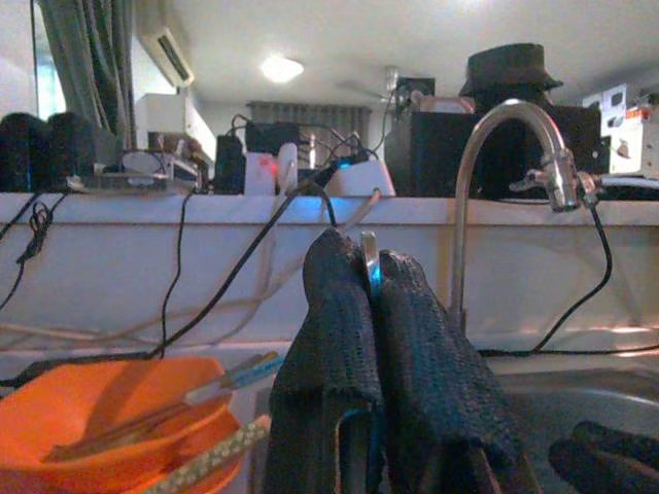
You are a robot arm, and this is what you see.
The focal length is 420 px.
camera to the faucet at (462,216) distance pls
~52.7 centimetres
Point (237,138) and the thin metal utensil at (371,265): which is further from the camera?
point (237,138)
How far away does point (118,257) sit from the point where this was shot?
~49.4 centimetres
